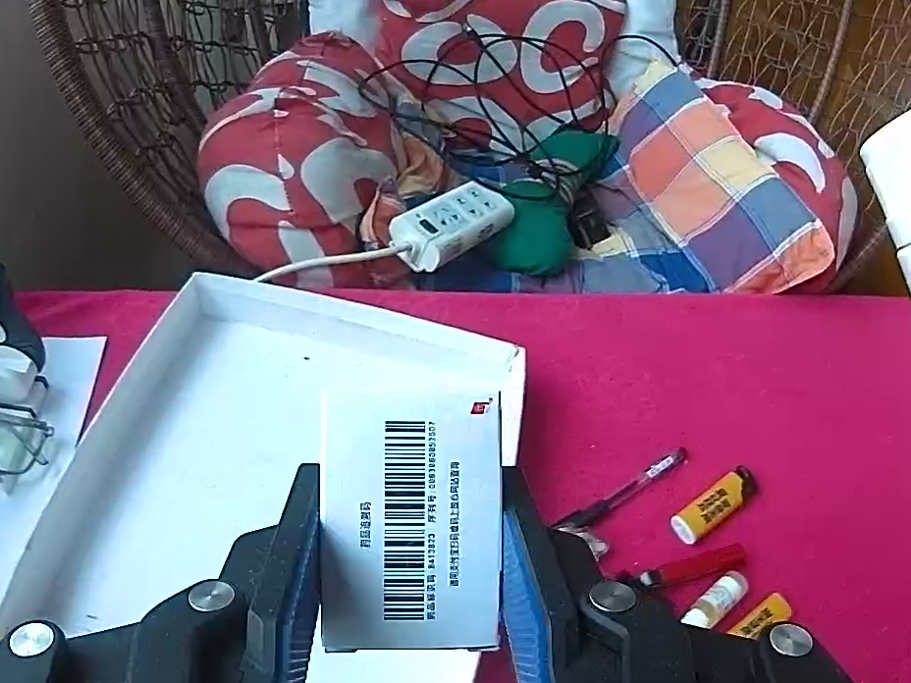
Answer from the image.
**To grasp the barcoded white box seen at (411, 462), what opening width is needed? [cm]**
Roughly 3.1 centimetres.

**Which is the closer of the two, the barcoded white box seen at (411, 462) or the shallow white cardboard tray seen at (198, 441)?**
The barcoded white box.

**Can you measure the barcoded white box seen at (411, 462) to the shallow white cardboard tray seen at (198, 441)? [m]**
Roughly 0.318 metres.

